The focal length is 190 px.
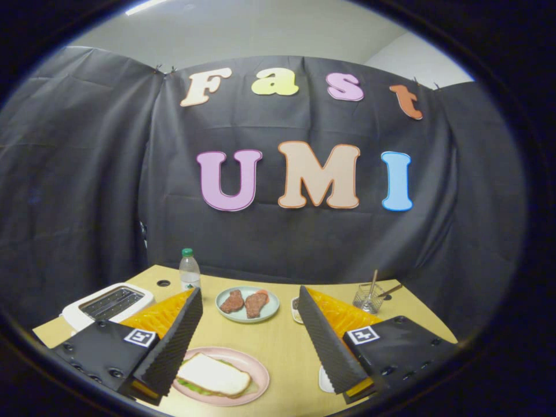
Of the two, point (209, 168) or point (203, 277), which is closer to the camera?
point (203, 277)

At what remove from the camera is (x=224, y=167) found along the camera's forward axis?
33.22 inches

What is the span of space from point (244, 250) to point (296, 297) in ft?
1.226

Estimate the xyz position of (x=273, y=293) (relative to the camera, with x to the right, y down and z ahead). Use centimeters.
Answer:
(-1.0, 36.3, 64.6)

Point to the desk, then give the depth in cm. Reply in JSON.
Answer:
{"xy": [284, 341], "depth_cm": 37.7}

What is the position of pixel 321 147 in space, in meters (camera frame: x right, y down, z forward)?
(0.199, -0.310, 0.801)

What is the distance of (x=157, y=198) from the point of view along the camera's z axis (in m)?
0.817

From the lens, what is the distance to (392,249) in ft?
2.539

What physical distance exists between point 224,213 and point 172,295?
1.569ft

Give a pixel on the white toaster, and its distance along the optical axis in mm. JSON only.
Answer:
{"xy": [108, 302], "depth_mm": 223}

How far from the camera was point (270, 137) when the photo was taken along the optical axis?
31.90 inches

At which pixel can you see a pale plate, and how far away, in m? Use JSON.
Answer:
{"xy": [242, 318], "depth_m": 0.468}

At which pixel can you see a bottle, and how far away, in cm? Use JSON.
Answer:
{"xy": [189, 270], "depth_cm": 47.0}

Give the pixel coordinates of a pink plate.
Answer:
(258,370)

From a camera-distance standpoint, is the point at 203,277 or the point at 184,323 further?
the point at 203,277

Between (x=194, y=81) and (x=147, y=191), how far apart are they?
32.58 inches

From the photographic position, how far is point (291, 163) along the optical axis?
81.3cm

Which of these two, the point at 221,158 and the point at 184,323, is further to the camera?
the point at 221,158

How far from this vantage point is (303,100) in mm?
789

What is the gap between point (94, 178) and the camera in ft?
1.872

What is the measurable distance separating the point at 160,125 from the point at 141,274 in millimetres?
895

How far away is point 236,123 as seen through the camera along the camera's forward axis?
818 mm
